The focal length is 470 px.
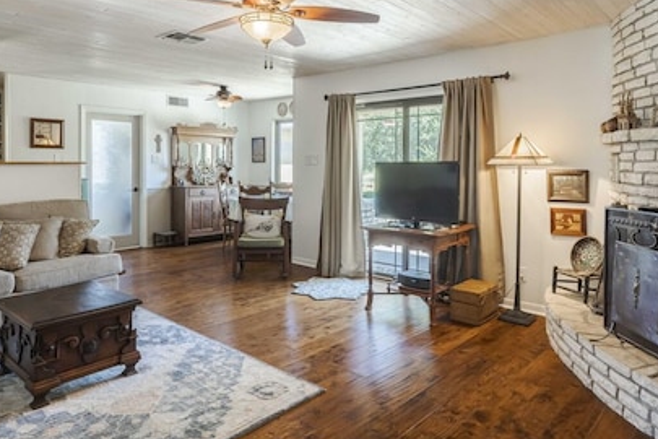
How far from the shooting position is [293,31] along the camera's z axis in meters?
3.00

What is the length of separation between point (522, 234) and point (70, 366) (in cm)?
362

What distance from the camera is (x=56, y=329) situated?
2.69 meters

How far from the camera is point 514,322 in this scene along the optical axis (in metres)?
4.00

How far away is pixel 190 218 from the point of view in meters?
7.45

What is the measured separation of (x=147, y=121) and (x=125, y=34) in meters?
3.33

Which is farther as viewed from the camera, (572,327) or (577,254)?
(577,254)

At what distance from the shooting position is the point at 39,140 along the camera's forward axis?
6202mm

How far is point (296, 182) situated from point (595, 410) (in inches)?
165

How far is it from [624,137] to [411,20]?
5.56 feet

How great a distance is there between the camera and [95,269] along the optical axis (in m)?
4.16

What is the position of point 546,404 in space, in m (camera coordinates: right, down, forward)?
(1.20, 1.00, 2.71)

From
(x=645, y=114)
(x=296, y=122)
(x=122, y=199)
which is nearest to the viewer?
(x=645, y=114)

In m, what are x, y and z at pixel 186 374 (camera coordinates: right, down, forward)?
(-0.88, 0.94, 3.02)

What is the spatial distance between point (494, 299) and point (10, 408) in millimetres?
3519

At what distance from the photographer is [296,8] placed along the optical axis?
2.55 m

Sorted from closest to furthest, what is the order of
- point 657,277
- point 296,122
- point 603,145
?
point 657,277 < point 603,145 < point 296,122

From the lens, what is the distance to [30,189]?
4.57 m

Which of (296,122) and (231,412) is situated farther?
(296,122)

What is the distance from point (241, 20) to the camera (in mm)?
2550

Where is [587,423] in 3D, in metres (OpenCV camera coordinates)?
(1.32, 1.02, 2.52)

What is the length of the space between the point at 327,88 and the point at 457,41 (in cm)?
191

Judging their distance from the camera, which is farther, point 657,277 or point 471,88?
point 471,88
